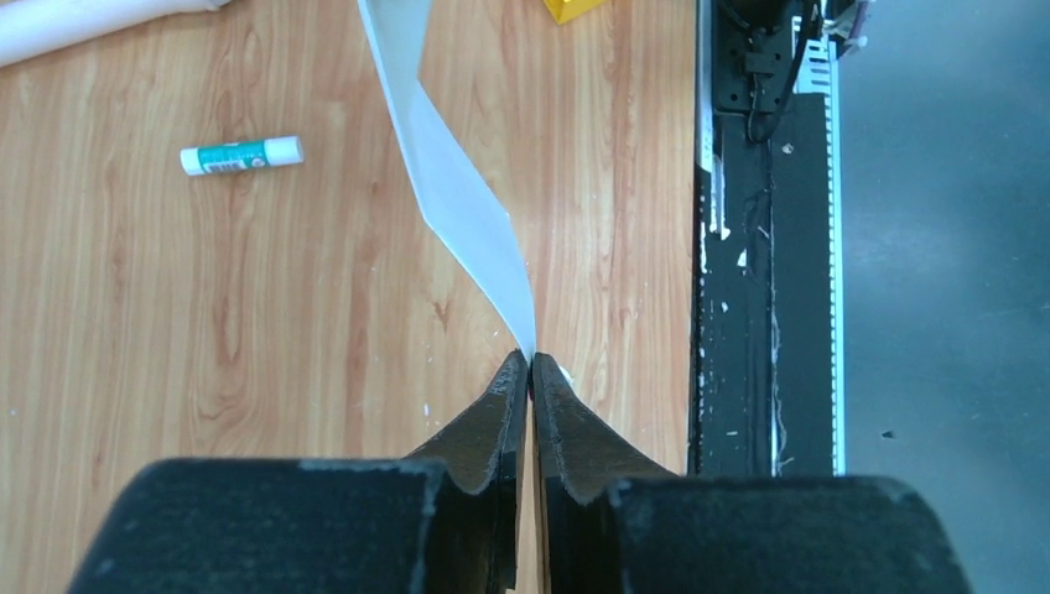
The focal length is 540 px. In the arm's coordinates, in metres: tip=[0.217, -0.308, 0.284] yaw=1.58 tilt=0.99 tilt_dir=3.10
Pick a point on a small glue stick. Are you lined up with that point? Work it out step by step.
Small glue stick: at (275, 151)
Going straight down, the gripper lands at: (501, 357)
Gap right in the picture ~ -0.171 m
Gap up in the picture ~ 0.149 m
Picture right, in the arm's axes = (cos(yaw), sin(yaw)) = (cos(1.58), sin(1.58)) = (-0.009, 1.000)
Picture up, in the arm's axes = (-sin(yaw), cos(yaw)) = (-1.000, -0.009)
Move = gap right * picture right + gap up * picture up = -0.171 * (-0.009, 1.000) + 0.149 * (-1.000, -0.009) = (-0.147, -0.172) m
Goal = tip + move = (0.217, -0.308) + (-0.147, -0.172) = (0.070, -0.480) m
Length of the move = sqrt((-0.147)**2 + (-0.172)**2) = 0.226 m
Lined up (within 0.02 m)? 0.226 >= 0.02, so no
